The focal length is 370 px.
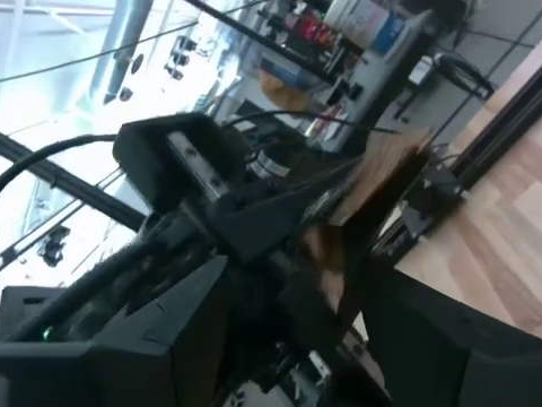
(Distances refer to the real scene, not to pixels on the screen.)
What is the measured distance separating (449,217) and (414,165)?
588 mm

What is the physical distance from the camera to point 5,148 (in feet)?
2.324

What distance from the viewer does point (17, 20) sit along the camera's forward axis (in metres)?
2.706

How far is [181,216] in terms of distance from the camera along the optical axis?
17.4cm

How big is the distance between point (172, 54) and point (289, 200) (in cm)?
467.7

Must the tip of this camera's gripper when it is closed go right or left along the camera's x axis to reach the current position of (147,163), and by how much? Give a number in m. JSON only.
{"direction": "left", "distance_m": 0.063}

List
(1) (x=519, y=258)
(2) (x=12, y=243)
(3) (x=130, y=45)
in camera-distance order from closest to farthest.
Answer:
(1) (x=519, y=258) < (2) (x=12, y=243) < (3) (x=130, y=45)

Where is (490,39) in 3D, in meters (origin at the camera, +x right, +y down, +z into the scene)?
(1.692, -1.268, 2.861)

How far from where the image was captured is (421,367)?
0.237 ft

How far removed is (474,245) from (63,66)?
387.2cm

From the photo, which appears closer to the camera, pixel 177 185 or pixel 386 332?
pixel 386 332

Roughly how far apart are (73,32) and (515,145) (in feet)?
12.536

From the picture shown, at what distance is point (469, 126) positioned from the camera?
2.402ft

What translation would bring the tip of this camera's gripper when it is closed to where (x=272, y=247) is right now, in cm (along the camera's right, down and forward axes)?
(-0.6, -0.1, 4.2)

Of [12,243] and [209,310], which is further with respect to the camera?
[12,243]

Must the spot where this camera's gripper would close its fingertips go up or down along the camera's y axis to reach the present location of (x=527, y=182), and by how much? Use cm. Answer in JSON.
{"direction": "up", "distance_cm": 4.9}

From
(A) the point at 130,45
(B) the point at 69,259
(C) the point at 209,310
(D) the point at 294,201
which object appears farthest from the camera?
(B) the point at 69,259

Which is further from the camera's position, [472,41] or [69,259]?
[69,259]

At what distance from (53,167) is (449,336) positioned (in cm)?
82.2

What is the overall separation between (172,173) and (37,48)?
3.688 meters

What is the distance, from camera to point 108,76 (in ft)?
12.482

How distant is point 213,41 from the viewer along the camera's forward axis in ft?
14.277

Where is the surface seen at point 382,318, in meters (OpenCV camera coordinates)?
(0.027, 0.028, 0.089)

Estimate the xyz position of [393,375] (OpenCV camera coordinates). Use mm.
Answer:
(29, 41, 86)

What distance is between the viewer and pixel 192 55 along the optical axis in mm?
4363

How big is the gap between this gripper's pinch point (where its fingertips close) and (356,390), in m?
0.088

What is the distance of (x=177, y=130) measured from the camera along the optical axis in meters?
0.183
